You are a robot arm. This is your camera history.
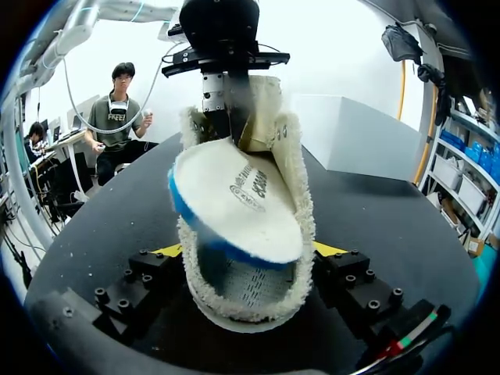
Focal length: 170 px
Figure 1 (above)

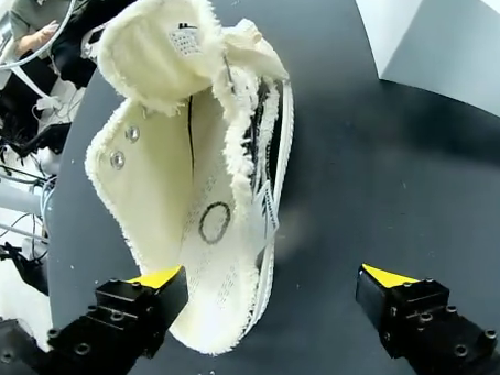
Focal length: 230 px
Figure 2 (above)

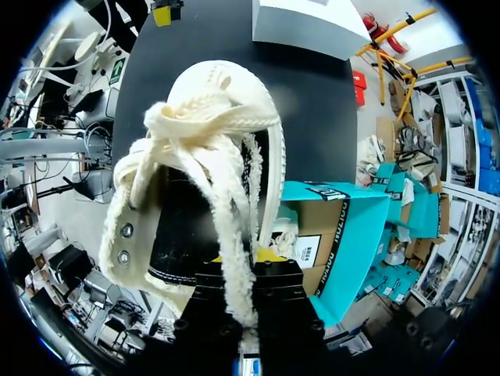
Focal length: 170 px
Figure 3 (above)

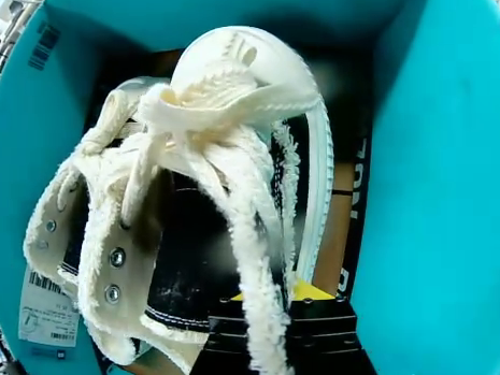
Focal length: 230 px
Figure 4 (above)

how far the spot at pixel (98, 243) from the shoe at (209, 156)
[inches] 2.6
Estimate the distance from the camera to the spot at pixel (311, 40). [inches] 6.7
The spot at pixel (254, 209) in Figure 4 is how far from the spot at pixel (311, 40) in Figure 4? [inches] 7.0
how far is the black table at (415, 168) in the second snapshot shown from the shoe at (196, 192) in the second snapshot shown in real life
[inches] 7.8
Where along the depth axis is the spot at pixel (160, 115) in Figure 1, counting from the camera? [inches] 54.3
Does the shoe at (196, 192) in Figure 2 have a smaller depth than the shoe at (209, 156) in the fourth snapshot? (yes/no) no
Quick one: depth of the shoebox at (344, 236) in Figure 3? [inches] 14.8
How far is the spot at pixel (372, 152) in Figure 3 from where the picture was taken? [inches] 44.6
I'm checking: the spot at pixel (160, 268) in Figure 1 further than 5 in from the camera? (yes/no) no
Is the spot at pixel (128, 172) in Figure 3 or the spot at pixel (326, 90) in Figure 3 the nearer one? spot at pixel (128, 172) in Figure 3
